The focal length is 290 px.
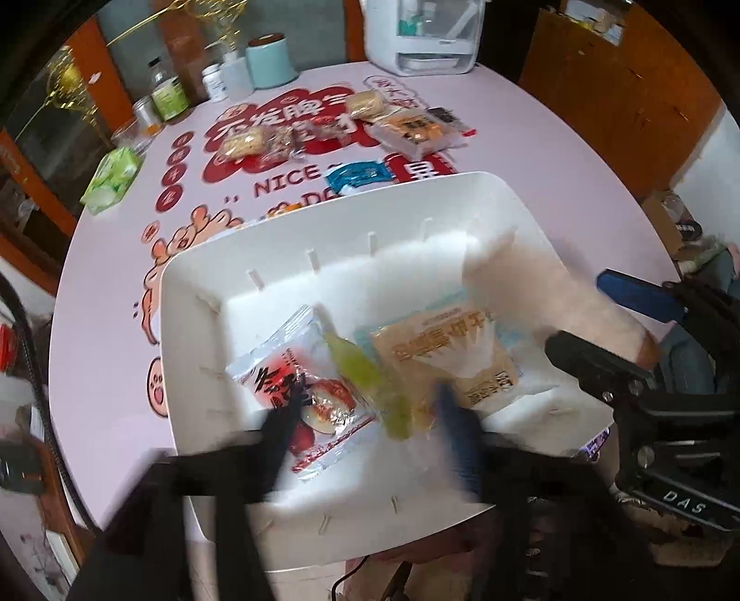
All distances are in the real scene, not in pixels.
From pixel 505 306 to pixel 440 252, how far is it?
0.576 ft

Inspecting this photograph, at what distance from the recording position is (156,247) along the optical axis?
0.303 meters

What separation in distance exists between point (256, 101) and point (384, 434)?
0.647 metres

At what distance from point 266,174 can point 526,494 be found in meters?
0.417

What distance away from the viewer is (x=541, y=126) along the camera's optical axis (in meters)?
0.438

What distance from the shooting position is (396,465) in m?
0.205

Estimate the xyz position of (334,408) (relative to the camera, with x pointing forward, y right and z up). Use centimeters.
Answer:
(19.5, -2.6, -7.8)

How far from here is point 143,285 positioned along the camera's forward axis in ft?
0.916

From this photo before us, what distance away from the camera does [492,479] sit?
64 millimetres

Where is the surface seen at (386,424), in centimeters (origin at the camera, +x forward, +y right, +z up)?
(20.5, 1.3, -9.5)

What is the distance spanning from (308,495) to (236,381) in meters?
0.121

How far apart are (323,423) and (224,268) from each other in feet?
0.517

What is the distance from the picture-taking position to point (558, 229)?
1.030 feet

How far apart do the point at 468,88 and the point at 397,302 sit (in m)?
0.578

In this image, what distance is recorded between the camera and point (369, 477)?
0.659 feet

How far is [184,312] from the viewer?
20.3cm

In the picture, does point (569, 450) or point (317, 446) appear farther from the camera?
point (317, 446)

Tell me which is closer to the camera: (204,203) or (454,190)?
(454,190)

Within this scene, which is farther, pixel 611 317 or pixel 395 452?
pixel 395 452

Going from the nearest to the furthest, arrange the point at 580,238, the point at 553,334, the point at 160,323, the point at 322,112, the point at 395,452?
the point at 553,334, the point at 160,323, the point at 395,452, the point at 580,238, the point at 322,112

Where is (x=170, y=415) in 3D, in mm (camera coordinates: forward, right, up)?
(139, -129, -73)

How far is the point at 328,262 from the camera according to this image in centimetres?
27.4

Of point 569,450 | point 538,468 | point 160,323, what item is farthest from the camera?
point 160,323
